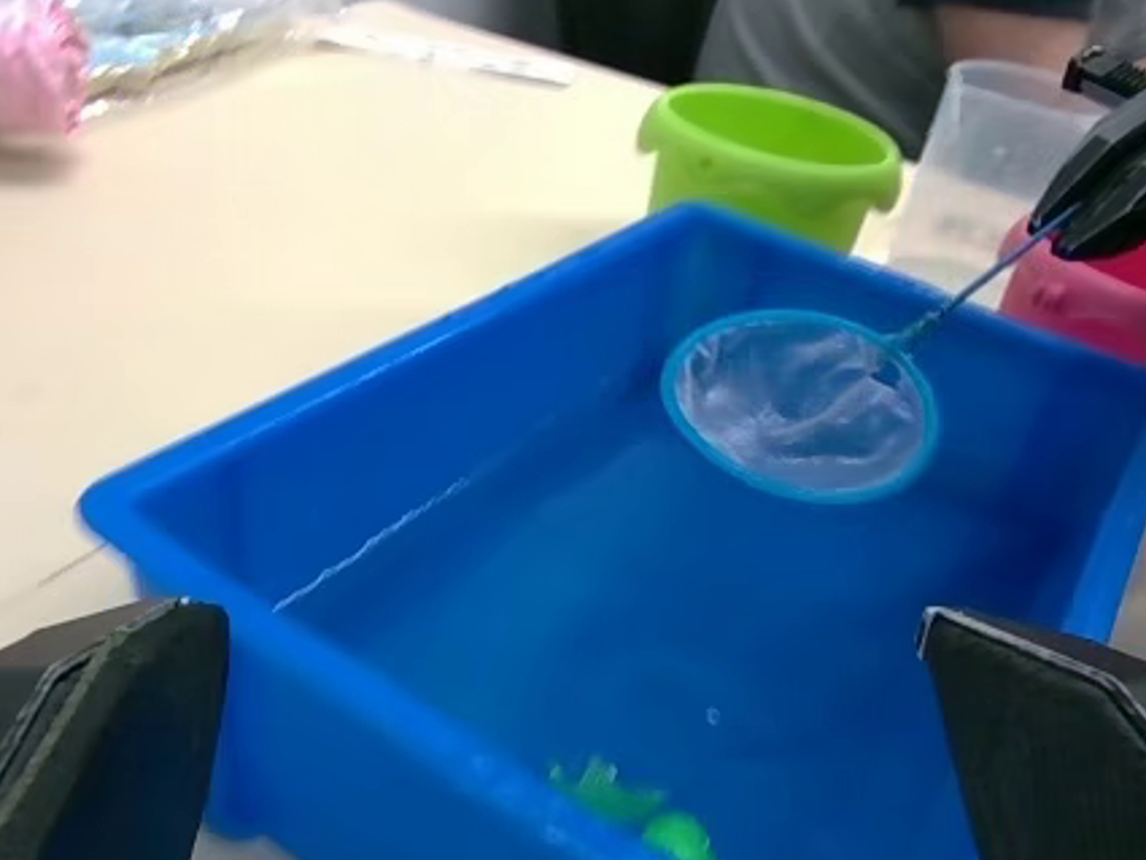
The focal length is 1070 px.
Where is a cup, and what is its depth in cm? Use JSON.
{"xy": [726, 163], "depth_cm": 42.9}
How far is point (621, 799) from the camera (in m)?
0.257
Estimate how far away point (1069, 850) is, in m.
0.076
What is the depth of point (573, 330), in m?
0.350
